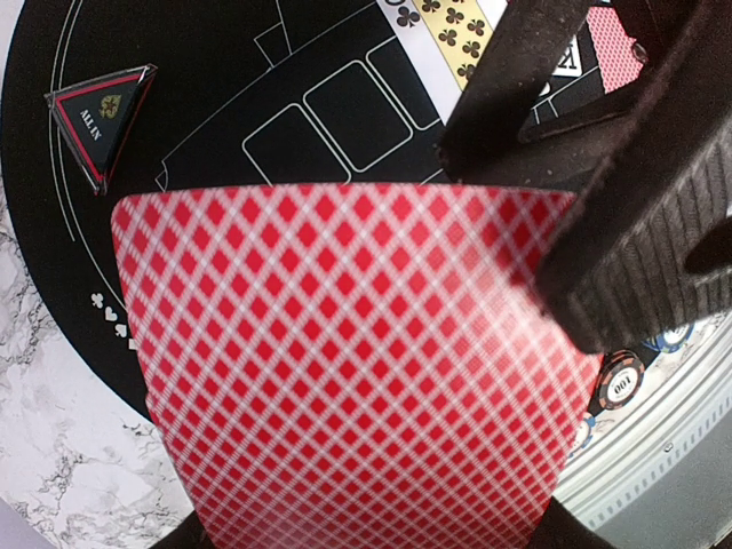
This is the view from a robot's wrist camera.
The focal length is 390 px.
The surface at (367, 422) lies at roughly 4.8cm from the camera.
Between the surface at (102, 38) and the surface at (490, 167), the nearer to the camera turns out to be the surface at (490, 167).
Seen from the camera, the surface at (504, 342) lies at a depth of 4.5cm.
